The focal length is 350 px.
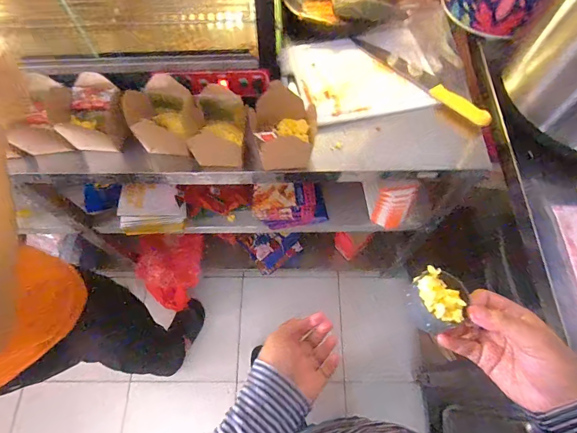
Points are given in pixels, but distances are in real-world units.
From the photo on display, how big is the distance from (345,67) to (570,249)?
0.595 metres

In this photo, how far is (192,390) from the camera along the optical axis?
136.7 cm

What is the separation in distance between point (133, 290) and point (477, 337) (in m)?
1.222

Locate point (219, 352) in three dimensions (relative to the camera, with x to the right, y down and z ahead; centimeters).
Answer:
(-28.2, 55.9, 144.1)

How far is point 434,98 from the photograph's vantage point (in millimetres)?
792

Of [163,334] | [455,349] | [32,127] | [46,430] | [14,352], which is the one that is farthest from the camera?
[46,430]

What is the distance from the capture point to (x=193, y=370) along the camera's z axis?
138.6 centimetres

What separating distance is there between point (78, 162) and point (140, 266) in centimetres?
61.0

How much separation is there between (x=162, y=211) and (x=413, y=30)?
32.04 inches

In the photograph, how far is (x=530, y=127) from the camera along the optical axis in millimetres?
749

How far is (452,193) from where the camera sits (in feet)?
2.982

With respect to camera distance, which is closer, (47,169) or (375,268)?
(47,169)

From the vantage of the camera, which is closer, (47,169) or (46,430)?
(47,169)

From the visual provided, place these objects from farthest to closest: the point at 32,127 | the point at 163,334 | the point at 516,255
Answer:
the point at 163,334 → the point at 516,255 → the point at 32,127

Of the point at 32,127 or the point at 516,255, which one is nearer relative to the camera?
the point at 32,127

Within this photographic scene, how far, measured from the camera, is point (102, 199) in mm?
1042

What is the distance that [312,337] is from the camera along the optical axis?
0.445 m

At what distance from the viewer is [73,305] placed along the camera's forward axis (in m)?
0.635

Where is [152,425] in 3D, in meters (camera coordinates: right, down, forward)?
(-0.494, 0.759, 1.276)

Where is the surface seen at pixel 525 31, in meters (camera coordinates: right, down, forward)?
(0.539, -0.420, 0.798)

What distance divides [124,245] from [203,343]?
502 mm

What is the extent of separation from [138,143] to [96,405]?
4.857 ft

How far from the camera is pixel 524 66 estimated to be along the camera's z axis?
0.695 metres
